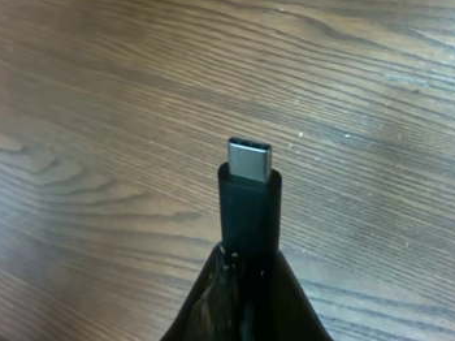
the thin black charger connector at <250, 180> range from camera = 81 millimetres
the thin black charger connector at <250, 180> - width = 12 millimetres
